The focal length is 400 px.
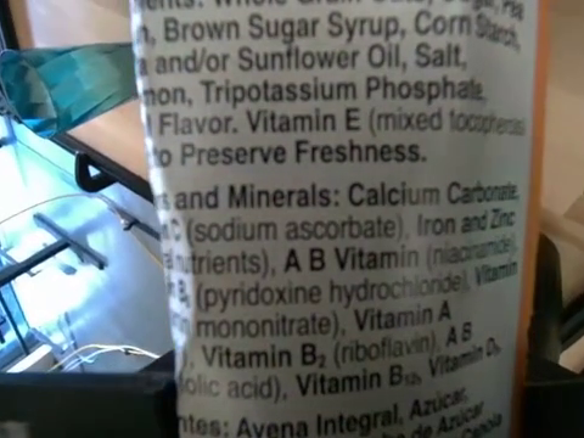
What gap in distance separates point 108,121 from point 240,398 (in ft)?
2.154

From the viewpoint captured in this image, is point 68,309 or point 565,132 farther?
point 68,309

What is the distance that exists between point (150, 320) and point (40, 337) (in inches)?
89.57

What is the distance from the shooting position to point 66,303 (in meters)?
3.726

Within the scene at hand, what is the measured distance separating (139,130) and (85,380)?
0.612 metres

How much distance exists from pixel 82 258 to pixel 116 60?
297.9 cm

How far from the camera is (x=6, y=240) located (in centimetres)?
362.3

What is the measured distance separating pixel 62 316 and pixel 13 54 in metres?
4.251

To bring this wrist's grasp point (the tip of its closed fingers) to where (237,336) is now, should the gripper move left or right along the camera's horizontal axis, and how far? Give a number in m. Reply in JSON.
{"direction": "left", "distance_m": 0.018}

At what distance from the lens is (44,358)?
433.9 centimetres

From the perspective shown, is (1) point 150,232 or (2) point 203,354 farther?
(1) point 150,232

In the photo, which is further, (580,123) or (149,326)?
(149,326)

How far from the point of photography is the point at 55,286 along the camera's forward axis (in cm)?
364.6

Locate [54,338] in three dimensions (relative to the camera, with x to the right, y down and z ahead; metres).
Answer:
(-2.627, 1.324, 4.306)

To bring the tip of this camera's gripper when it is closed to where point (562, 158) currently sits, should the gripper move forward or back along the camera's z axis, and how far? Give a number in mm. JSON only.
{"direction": "forward", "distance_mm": 218}

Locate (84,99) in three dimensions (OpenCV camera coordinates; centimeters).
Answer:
(-22.3, -12.8, 42.2)

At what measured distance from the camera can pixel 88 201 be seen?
2571 mm

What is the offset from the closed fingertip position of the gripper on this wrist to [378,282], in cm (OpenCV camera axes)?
(0.2, -1.1, -5.5)

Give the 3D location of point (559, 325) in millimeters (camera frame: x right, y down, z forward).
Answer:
(216, 86, 314)

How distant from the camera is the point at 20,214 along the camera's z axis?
10.526 ft

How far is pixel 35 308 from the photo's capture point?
4.104 metres

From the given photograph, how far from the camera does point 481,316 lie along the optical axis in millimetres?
60

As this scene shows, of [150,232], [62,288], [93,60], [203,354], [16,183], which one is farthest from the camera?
[62,288]

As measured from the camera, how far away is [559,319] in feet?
1.042

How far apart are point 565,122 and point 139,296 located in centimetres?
293.8

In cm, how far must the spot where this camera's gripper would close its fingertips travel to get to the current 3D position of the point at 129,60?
46.5

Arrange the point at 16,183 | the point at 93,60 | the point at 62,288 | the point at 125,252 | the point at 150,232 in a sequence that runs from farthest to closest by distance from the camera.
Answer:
the point at 62,288 > the point at 16,183 > the point at 125,252 > the point at 150,232 > the point at 93,60
